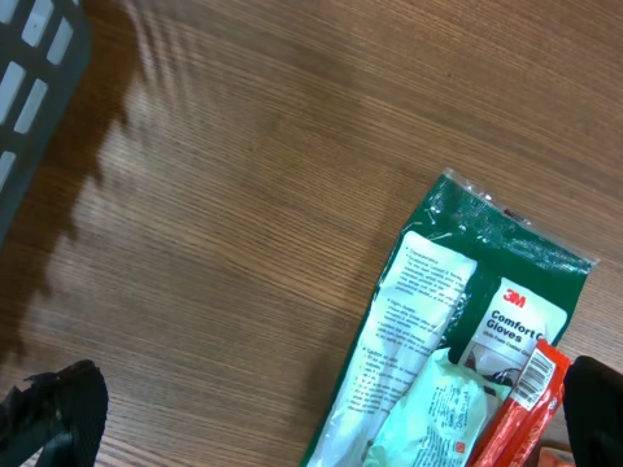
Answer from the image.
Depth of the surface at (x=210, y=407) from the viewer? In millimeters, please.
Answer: 268
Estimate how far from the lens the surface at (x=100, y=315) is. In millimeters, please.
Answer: 262
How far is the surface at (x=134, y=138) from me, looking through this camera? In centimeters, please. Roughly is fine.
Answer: 26
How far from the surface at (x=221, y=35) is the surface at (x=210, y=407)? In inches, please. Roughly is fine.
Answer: 9
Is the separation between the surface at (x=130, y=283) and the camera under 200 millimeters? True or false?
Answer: False.
